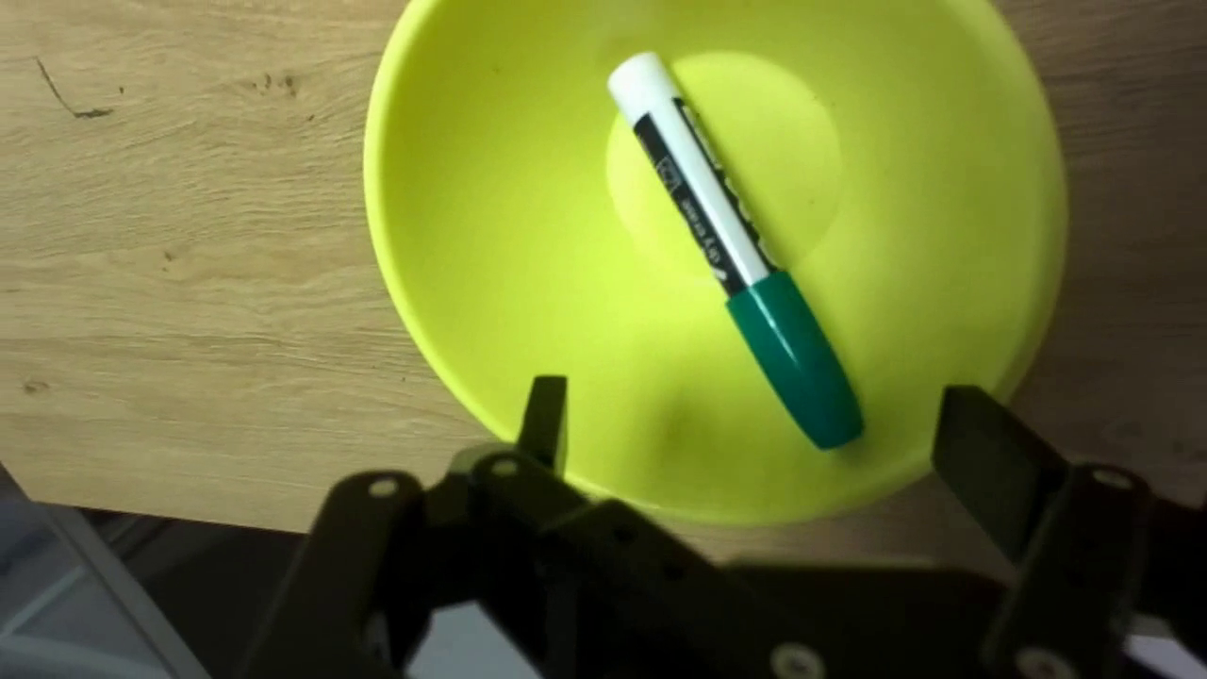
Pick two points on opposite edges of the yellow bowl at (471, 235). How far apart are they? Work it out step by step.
True size ≈ 17.4 cm
Opposite edges: (378, 262), (1064, 262)
Size in pixels = 1064 - 378 = 686 px
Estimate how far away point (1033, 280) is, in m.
0.153
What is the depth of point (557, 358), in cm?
22.5
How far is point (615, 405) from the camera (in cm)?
22.1
